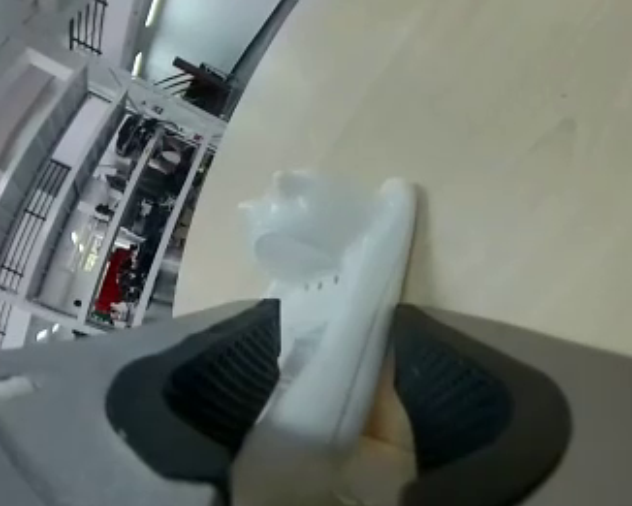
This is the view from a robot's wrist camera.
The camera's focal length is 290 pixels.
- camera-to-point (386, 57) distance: 153 mm
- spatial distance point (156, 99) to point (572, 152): 2725 mm
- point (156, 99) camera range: 2061 mm
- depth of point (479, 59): 93 mm
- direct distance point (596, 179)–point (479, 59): 73 mm
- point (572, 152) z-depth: 62 mm
